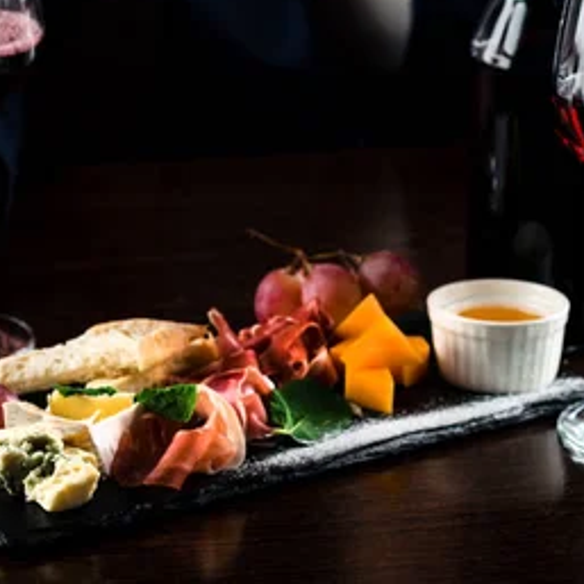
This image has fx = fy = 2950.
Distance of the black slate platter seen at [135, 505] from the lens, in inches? 46.9 in, roughly.
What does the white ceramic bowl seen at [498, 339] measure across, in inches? 2.3 in, roughly.
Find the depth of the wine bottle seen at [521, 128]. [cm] Depth: 137.3 cm.
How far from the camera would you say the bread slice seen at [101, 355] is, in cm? It's 128.8 cm away.
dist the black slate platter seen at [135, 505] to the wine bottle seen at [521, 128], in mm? Around 296 mm, point to point.
